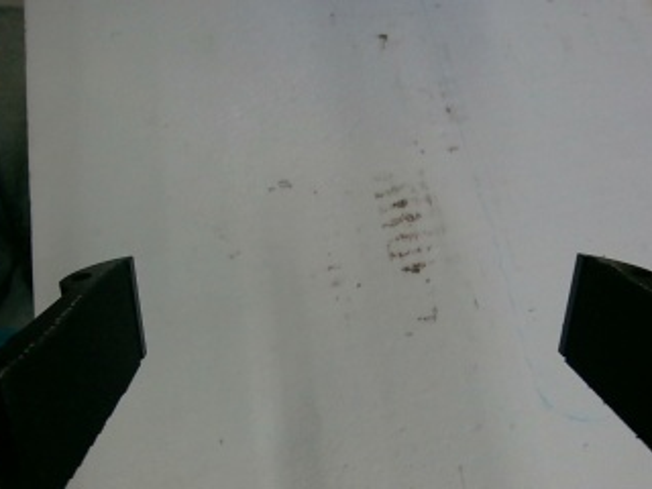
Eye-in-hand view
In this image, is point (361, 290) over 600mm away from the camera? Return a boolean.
False

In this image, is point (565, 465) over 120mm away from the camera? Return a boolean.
True

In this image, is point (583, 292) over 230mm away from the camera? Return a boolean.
False

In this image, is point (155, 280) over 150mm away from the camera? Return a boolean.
True

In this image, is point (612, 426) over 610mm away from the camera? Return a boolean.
False

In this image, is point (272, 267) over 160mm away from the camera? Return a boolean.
True

